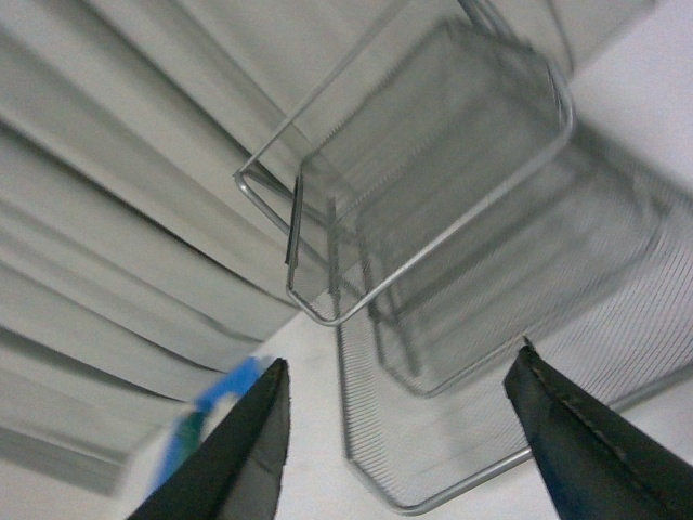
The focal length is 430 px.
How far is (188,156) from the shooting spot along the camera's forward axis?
548 millimetres

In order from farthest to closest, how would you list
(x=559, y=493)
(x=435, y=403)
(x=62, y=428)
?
(x=62, y=428)
(x=435, y=403)
(x=559, y=493)

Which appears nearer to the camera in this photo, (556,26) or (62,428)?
(556,26)

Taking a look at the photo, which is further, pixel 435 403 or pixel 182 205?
pixel 182 205

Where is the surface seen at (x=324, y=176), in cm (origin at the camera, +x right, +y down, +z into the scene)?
(-3.2, -12.6, 60.8)

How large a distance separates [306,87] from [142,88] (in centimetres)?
19.2

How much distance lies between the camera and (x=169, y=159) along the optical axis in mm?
545

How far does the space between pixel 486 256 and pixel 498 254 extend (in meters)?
0.015

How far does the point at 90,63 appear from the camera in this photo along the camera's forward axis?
471 millimetres

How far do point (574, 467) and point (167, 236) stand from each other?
2.034 ft

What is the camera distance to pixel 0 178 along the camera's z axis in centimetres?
52.6

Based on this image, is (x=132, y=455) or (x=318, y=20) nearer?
(x=318, y=20)

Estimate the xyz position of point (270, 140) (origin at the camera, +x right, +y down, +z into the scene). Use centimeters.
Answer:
(-10.0, -16.3, 56.2)

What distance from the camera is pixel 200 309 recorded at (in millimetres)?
697

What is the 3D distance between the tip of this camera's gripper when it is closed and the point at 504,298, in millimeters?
343

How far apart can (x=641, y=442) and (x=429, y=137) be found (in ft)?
1.897

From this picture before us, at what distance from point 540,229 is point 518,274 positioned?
50 millimetres

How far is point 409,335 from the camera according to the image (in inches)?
19.19

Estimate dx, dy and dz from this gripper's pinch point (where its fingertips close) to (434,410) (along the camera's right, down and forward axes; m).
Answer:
(0.075, 0.114, 0.307)

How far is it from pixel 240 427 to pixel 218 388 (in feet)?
2.591

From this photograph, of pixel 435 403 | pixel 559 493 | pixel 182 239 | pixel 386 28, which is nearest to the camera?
pixel 559 493

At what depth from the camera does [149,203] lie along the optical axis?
0.576 metres

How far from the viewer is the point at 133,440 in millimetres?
910

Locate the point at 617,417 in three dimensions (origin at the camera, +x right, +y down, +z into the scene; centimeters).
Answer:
(4.7, 2.6, 7.4)

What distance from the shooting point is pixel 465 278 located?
1.522 feet

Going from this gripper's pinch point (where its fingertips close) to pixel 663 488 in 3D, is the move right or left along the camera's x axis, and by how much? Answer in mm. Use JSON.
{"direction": "right", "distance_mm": 37}

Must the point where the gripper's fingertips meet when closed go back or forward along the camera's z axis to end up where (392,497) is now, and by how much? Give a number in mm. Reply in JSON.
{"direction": "forward", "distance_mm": 158}
